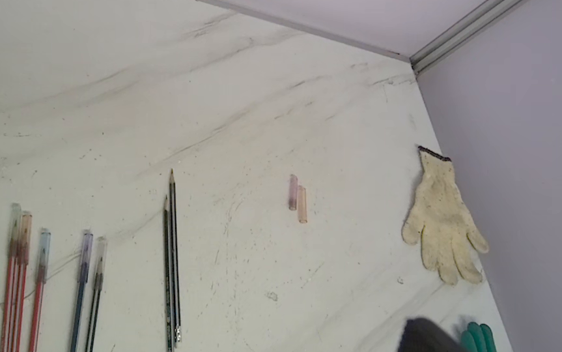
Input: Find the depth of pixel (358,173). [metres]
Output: Relative to the camera, pixel (358,173) sits at a depth of 0.752 m.
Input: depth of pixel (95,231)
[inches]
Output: From the viewpoint of this photo, pixel (95,231) is 18.4 in away.
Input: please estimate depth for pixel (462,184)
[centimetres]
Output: Pixel (462,184) lies at roughly 92.0 cm from the camera.
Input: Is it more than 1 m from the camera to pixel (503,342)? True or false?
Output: False
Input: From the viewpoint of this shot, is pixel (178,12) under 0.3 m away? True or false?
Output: False
